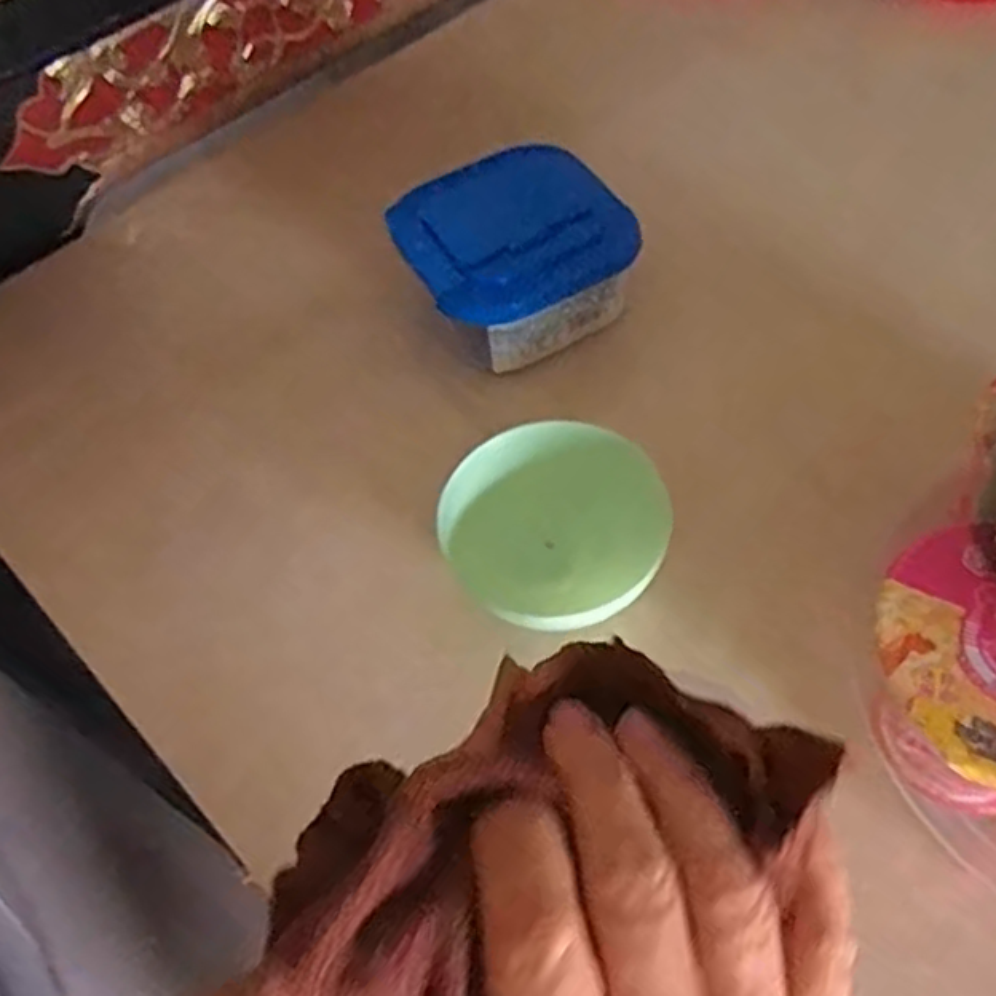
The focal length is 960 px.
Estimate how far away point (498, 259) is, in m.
0.481
